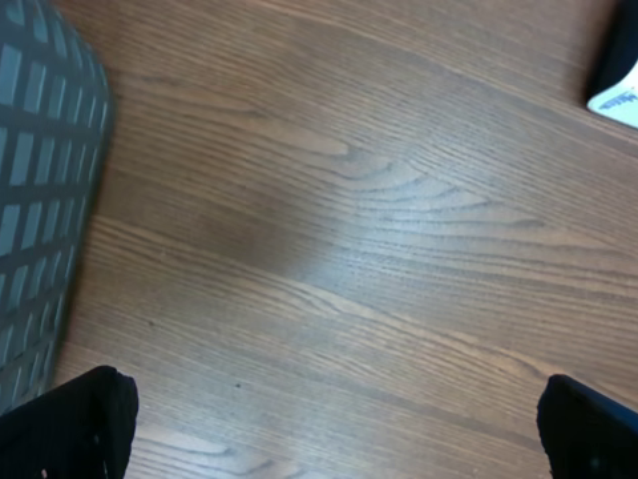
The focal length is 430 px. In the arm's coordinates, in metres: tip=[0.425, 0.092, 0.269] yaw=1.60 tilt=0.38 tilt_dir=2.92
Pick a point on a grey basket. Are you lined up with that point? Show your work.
Grey basket: at (9, 101)
Going straight down, the gripper lands at: (300, 251)
Error right in the picture ≈ -0.132 m
Error up in the picture ≈ 0.084 m
Picture right, in the arm's axes = (cos(yaw), sin(yaw)) = (cos(1.60), sin(1.60)) = (-0.029, 1.000)
Picture up, in the arm's axes = (-sin(yaw), cos(yaw)) = (-1.000, -0.029)
Move = error right * picture right + error up * picture up = -0.132 * (-0.029, 1.000) + 0.084 * (-1.000, -0.029) = (-0.080, -0.134) m
Target = tip + move = (0.425, 0.092) + (-0.080, -0.134) = (0.345, -0.042) m
Length of the move = sqrt((-0.080)^2 + (-0.134)^2) = 0.156 m
Lined up (within 0.02 m)? 0.156 >= 0.02, so no
